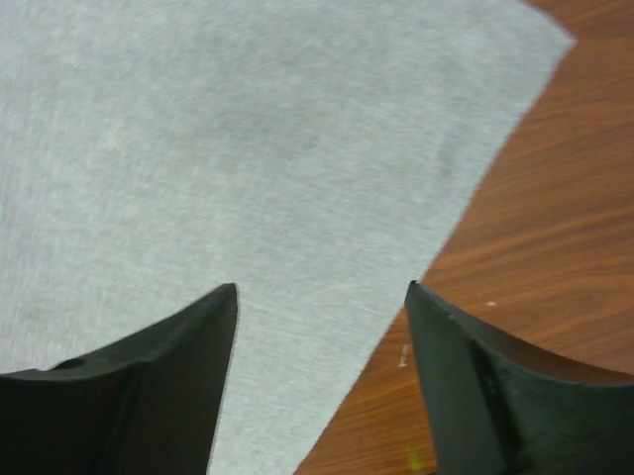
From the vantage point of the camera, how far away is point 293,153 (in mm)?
238

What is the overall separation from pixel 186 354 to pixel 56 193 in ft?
0.68

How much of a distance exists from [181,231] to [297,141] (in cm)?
9.8

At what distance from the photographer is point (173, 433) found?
8.6cm

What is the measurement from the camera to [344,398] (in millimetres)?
343

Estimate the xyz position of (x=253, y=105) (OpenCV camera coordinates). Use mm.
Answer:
(-41, -80, 223)

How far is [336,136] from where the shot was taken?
0.23 m

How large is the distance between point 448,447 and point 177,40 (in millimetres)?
222

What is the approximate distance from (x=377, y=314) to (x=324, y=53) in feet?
0.61

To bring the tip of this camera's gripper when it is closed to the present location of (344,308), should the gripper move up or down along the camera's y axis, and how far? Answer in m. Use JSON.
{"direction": "down", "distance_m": 0.031}

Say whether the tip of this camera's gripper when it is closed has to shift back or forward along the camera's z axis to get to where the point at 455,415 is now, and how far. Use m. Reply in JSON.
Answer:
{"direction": "back", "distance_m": 0.055}

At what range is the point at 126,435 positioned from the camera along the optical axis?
0.07 meters

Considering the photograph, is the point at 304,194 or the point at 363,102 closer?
the point at 363,102

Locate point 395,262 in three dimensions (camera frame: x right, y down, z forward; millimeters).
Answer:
(51, 14, 280)

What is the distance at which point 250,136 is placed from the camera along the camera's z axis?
0.23m

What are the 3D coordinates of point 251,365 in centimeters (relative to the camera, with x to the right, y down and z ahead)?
(-6.0, 10.0, 31.8)

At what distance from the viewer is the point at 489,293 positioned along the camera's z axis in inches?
11.76

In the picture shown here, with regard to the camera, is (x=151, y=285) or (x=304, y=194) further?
(x=151, y=285)

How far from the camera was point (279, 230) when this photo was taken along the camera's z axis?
26.2 cm

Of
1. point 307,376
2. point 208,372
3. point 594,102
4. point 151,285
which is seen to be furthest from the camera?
point 307,376

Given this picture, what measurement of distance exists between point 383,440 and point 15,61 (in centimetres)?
40.2

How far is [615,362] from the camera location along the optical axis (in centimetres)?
34.5

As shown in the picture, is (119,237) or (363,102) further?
(119,237)

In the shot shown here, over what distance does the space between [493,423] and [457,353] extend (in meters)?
0.02

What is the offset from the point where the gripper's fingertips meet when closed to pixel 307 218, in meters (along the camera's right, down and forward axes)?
(-0.010, -0.035, 0.109)

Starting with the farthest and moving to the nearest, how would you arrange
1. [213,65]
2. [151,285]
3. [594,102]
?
[151,285], [594,102], [213,65]

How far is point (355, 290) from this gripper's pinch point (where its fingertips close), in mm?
142
